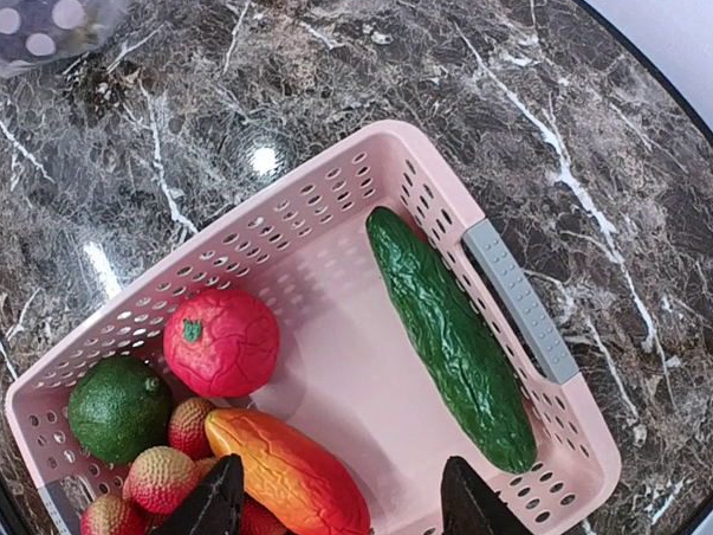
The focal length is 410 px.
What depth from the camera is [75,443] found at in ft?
0.69

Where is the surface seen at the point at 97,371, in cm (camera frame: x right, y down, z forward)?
(-15.3, 6.1, 20.1)

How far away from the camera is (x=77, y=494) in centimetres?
18.6

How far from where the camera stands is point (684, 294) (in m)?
0.23

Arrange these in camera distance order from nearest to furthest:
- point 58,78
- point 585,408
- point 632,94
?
point 585,408, point 632,94, point 58,78

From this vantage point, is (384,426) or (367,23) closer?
(384,426)

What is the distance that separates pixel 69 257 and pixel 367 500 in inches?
11.68

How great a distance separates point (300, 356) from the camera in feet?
0.81

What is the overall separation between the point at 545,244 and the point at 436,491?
173 millimetres

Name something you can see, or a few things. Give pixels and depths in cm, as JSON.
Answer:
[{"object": "green cap", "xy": [192, 329], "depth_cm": 19.1}, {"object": "round green toy fruit", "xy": [117, 408], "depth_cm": 18.9}, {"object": "long green toy cucumber", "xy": [453, 342], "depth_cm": 20.4}, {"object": "grey handle", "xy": [520, 301], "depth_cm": 16.2}]

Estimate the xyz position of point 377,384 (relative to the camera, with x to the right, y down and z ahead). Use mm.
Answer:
(13, 71, 240)

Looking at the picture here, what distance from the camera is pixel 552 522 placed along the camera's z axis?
0.15 metres

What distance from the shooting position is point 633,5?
0.791ft

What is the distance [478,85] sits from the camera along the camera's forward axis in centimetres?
26.5

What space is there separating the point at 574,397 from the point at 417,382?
10.3 centimetres

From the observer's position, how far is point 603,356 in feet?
0.76

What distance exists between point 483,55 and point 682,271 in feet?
0.72

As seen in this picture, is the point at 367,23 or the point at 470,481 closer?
the point at 470,481
